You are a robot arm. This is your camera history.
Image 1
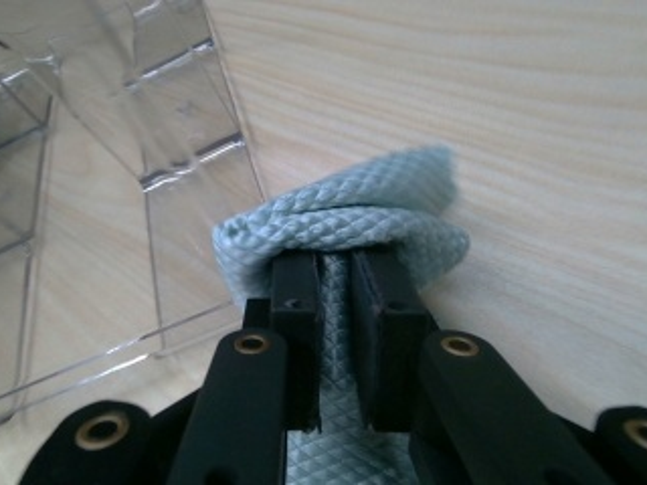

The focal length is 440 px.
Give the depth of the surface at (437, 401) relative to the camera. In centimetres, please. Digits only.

6.3

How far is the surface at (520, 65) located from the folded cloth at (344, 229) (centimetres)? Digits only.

12.2

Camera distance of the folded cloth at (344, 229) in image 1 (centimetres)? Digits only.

9.3

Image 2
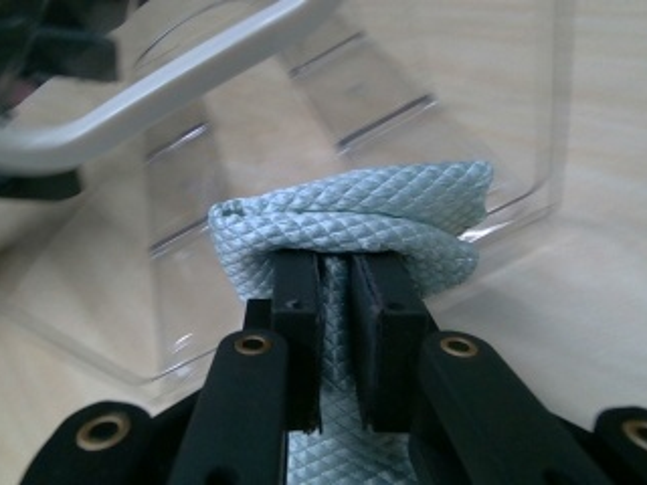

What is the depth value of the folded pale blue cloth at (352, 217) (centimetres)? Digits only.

9.1

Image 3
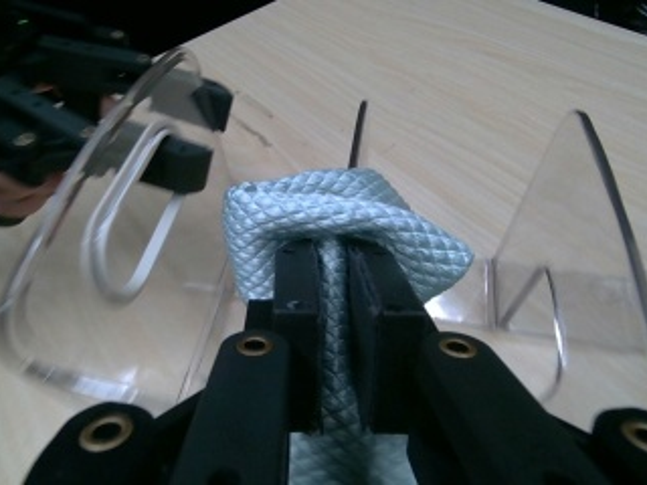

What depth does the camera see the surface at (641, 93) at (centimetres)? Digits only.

37.6

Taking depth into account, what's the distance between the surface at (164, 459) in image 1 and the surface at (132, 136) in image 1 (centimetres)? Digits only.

18.5

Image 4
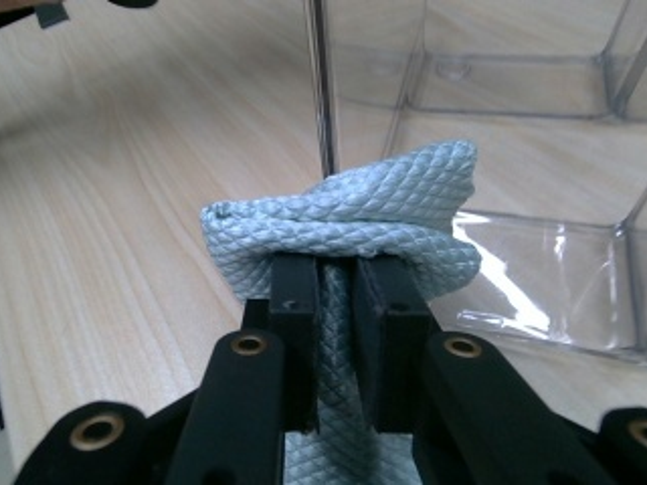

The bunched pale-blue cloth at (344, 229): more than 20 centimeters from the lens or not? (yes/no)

No.

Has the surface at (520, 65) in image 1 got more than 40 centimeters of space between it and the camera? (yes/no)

No.

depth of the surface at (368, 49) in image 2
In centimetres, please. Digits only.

24.9

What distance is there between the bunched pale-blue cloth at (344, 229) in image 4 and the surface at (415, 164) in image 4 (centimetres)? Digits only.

2.2

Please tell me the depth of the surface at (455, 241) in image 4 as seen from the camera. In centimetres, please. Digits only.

10.0

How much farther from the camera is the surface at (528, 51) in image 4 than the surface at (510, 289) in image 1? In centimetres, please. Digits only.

9.2

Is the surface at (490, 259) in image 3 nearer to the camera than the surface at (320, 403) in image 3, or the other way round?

surface at (320, 403) in image 3

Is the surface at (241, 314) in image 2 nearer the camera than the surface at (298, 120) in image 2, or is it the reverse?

surface at (241, 314) in image 2

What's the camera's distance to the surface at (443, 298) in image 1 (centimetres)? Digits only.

12.2

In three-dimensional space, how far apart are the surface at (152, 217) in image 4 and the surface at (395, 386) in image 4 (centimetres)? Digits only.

14.1

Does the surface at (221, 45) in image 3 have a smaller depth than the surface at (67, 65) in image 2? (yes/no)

No.

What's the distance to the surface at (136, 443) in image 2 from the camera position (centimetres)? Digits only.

5.2

